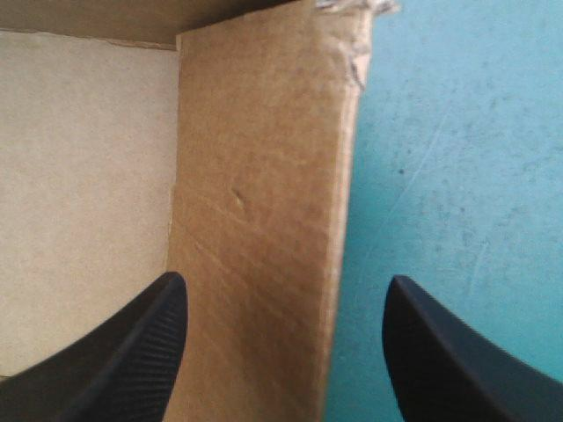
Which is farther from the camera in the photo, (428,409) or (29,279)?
(29,279)

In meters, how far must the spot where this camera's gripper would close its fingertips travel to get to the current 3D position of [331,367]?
0.105

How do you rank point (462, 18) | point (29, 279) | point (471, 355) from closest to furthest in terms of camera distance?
point (471, 355) < point (462, 18) < point (29, 279)

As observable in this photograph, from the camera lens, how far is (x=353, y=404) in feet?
0.688

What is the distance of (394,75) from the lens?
18.8 cm

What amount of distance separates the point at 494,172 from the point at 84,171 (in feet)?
0.612

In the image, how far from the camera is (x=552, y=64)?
18.0cm

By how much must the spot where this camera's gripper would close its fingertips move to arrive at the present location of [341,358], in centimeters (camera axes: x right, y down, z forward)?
(2.8, 4.7, 8.5)

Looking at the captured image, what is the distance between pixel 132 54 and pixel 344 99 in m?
0.142

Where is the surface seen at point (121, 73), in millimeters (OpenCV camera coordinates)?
(-73, -54, 201)

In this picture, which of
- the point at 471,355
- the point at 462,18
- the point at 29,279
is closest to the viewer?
the point at 471,355

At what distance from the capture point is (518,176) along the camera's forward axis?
18.6 centimetres

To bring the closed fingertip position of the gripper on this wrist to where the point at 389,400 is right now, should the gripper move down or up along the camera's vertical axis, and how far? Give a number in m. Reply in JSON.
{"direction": "down", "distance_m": 0.067}

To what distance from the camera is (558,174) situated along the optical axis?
184 millimetres

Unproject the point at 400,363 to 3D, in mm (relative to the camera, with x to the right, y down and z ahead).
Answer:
(29, 42, 107)

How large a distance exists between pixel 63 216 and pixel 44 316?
5.3 cm

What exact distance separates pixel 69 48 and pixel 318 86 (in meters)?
0.155

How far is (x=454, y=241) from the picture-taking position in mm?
193

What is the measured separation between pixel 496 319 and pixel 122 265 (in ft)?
0.575

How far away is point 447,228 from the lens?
7.59 inches

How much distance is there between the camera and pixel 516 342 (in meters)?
0.195

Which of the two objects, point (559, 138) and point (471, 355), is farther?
point (559, 138)

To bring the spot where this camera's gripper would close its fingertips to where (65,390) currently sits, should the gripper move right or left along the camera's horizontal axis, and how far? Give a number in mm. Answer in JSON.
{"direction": "left", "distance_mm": 34}

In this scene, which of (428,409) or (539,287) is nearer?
(428,409)

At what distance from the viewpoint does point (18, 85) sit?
20.8 centimetres

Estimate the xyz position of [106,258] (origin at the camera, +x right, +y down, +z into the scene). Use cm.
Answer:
(-8.5, 3.3, 21.4)
